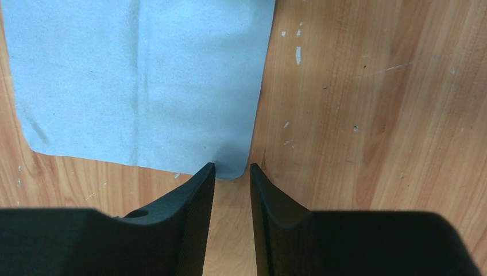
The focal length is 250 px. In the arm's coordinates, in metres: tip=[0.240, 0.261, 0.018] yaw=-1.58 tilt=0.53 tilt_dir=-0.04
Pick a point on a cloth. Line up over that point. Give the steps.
Cloth: at (143, 80)
Going straight down, the gripper lands at: (231, 166)
Error right in the image: about -0.048 m
Error up in the image: about 0.052 m
Image right, in the arm's axes = (cos(yaw), sin(yaw)) = (cos(-1.58), sin(-1.58)) = (-0.009, -1.000)
Image up, in the arm's axes = (-sin(yaw), cos(yaw)) = (1.000, -0.009)
Move = error right * image right + error up * image up = -0.048 * (-0.009, -1.000) + 0.052 * (1.000, -0.009) = (0.052, 0.048) m
Goal = tip + move = (0.240, 0.261) + (0.052, 0.048) = (0.292, 0.309) m
Distance to move = sqrt(0.052^2 + 0.048^2) = 0.071 m
Lined up before moving (within 0.02 m)? 0.071 >= 0.02, so no
